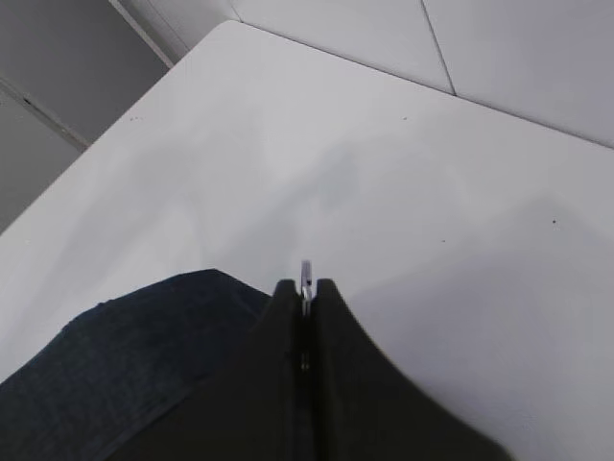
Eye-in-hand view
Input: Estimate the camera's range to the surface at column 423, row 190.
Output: 0.365 meters
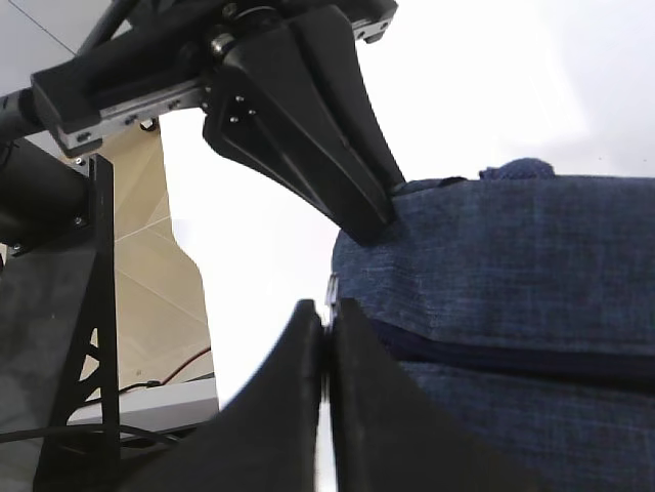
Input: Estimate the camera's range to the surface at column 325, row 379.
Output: 0.110 meters
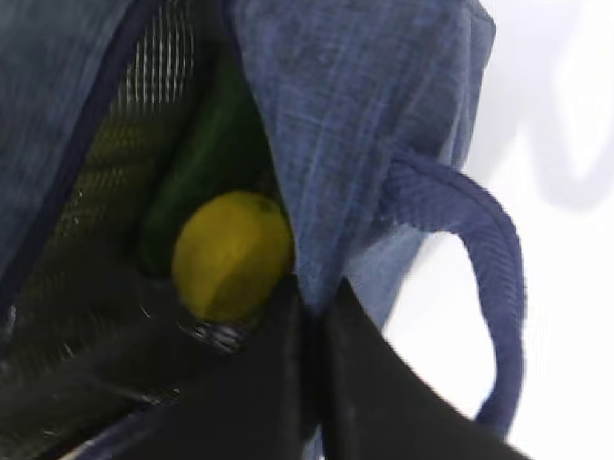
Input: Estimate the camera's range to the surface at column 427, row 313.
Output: 0.310 meters
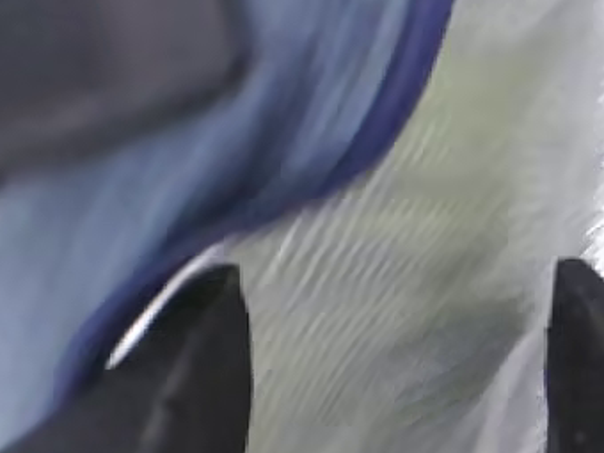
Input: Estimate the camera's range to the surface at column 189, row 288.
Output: 0.110 meters
